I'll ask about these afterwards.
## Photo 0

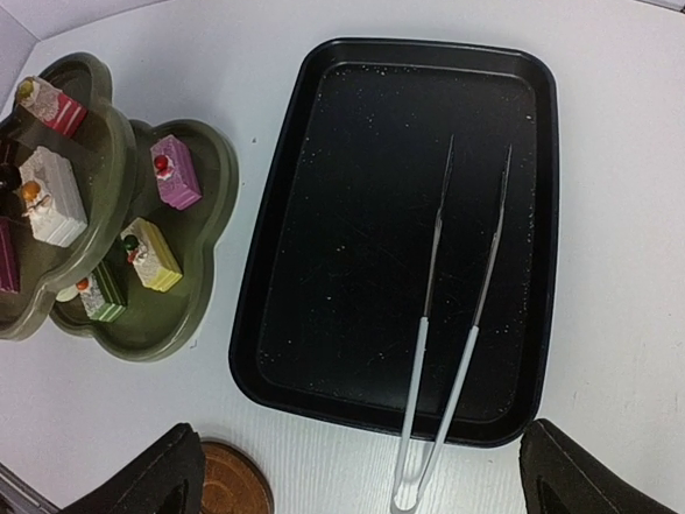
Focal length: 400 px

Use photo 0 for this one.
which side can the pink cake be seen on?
Left.

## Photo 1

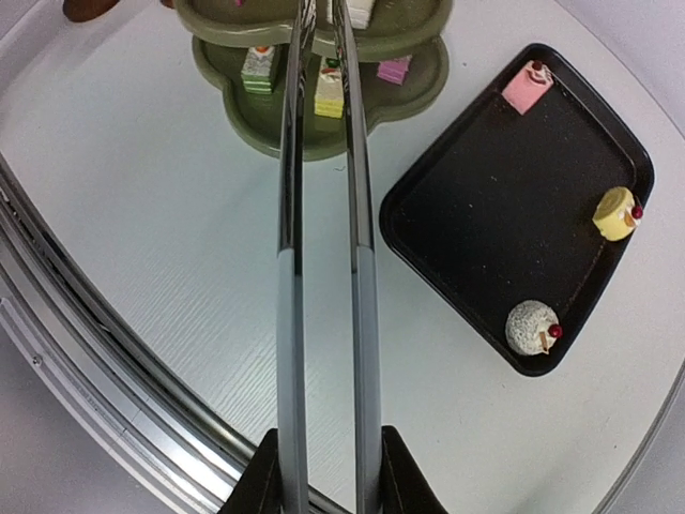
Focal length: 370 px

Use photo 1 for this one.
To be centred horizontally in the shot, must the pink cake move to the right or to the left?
Left.

